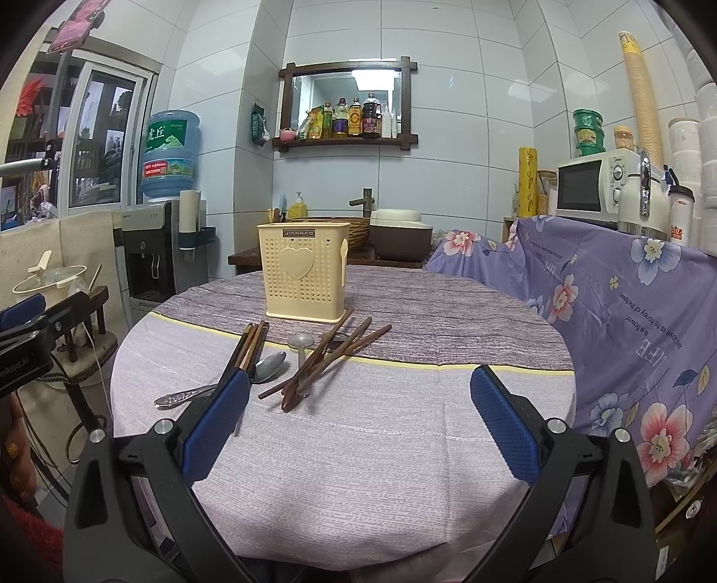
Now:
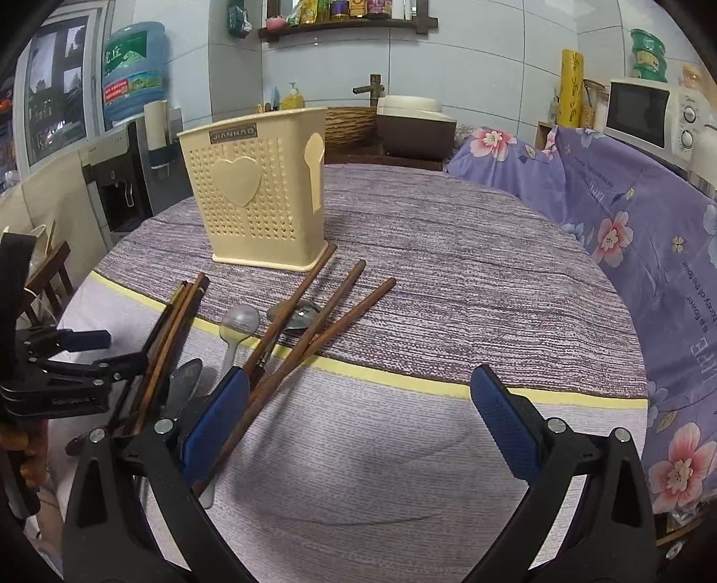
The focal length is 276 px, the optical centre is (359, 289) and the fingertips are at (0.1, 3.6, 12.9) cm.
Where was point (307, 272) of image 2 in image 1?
[335, 323]
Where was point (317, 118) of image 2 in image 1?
[345, 231]
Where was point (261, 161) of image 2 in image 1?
[315, 252]
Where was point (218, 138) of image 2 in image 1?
[289, 234]
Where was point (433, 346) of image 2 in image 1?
[416, 352]
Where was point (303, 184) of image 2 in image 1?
[338, 269]
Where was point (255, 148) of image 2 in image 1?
[312, 244]
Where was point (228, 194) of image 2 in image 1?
[289, 270]
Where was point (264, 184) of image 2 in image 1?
[315, 266]
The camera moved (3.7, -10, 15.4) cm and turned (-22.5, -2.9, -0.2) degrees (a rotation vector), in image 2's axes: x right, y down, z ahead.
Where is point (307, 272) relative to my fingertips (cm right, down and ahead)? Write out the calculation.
Match in image 1: (335, 323)
Lens distortion: small
Corrected for the turn = (335, 323) rotated by (22.5, 2.9, 0.2) degrees = (349, 213)
Parallax in y = 213 - 272 = -59 px
Pixels from centre = 213 - 289 = -76 px
Depth = (focal length * move down - pixels from centre * move ahead) / parallax = (276 * (-10) - (-76) * 15.4) / (-59) = (-2760 - (-1170.4)) / (-59) = -1589.6 / (-59) = 26.9 cm
Right of the camera = (x - centre x) * depth / focal length = (307 - 359) * 26.9 / 276 = -5.1 cm
Down from the camera = (y - centre y) * depth / focal length = (272 - 289) * 26.9 / 276 = -1.7 cm
From the fingertips = (right, down, depth) - fingertips = (-5.1, -1.7, 26.9) - (0.1, 3.6, 12.9) = (-5.2, -5.3, 14.0) cm
If I closed now, would that point be between the fingertips? no
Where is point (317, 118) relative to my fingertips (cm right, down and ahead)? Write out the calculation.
Match in image 1: (345, 231)
Lens distortion: too large to triangulate
Estimated depth: about 20.5 cm
Right of the camera: about -3.6 cm
Down from the camera: about -14.9 cm
From the fingertips = (right, down, depth) - fingertips = (-3.6, -14.9, 20.5) - (0.1, 3.6, 12.9) = (-3.7, -18.5, 7.6) cm
If I closed now, would that point be between the fingertips? no
